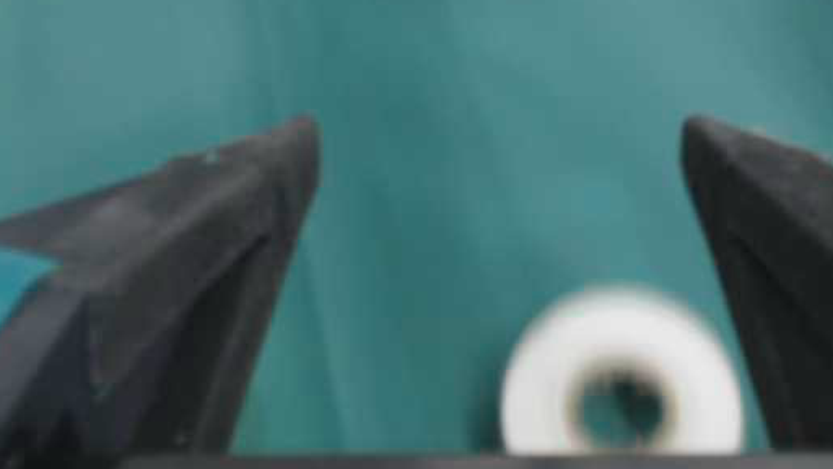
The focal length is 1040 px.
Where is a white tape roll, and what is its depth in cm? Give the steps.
Pixel: (601, 336)
Opposite edges: (506, 371), (732, 369)
Apparent size = √((732 - 506)² + (371 - 369)²) = 226 px
Actual size ≈ 7.5 cm
Distance from the camera = focal length · actual size / apparent size = 1040 · 7.5 / 226 = 34.5 cm
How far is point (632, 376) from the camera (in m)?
0.346
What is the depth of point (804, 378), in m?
0.127
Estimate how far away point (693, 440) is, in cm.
33.1
